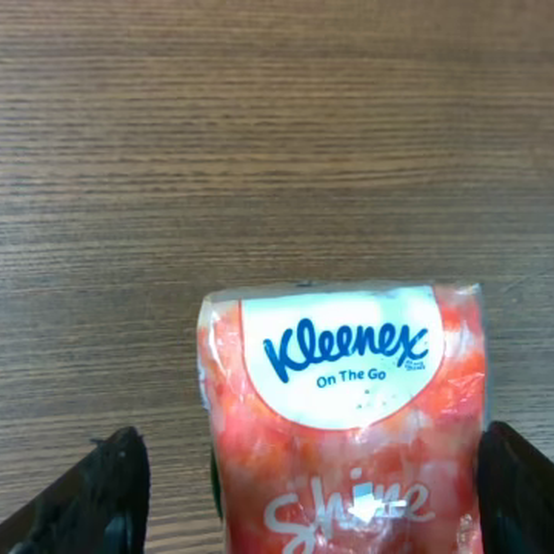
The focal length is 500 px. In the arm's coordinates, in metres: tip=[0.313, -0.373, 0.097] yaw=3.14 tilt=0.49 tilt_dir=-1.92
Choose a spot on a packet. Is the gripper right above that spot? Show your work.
Packet: pixel (343, 368)
Where the gripper would land: (320, 454)
Error right in the picture ~ 0.001 m
Error up in the picture ~ 0.019 m
Picture right, in the arm's axes = (cos(yaw), sin(yaw)) = (cos(3.14), sin(3.14)) = (-1.000, 0.002)
Picture up, in the arm's axes = (-sin(yaw), cos(yaw)) = (-0.002, -1.000)
Move = error right * picture right + error up * picture up = 0.001 * (-1.000, 0.002) + 0.019 * (-0.002, -1.000) = (-0.001, -0.019) m
Target = tip + move = (0.313, -0.373) + (-0.001, -0.019) = (0.312, -0.392) m
Length of the move = sqrt((-0.001)**2 + (-0.019)**2) = 0.019 m
Lined up (within 0.02 m)? 0.019 < 0.02, so yes
